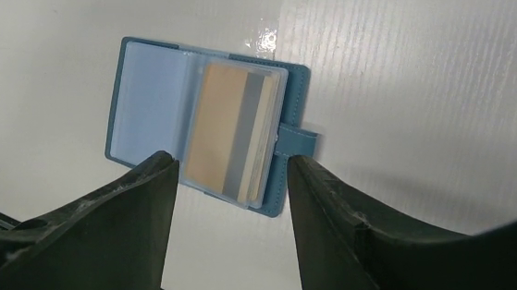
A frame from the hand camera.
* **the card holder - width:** 101 mm.
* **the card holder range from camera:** 255 mm.
